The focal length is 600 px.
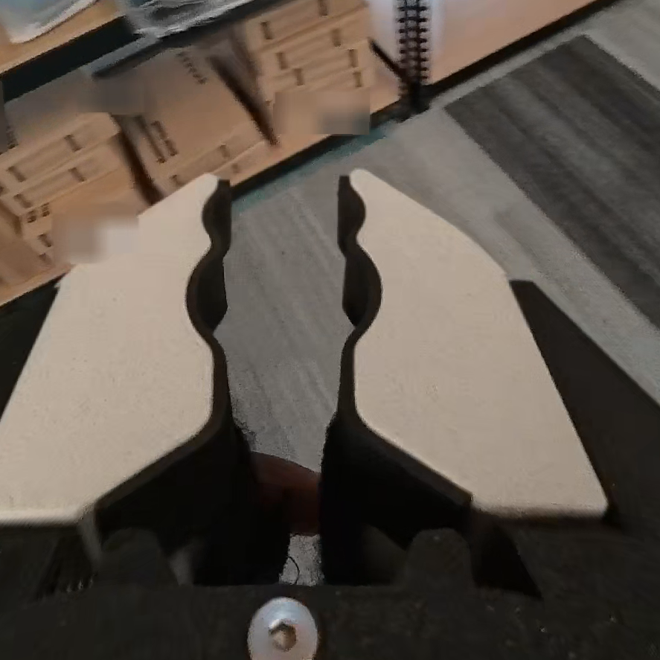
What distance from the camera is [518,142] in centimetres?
147.5

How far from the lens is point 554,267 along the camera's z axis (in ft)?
4.409

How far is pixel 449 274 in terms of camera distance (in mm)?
97

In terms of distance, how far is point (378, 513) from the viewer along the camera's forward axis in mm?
81

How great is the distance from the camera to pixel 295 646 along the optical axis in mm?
58

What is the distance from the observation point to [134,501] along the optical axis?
0.069m

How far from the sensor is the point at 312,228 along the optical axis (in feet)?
4.801
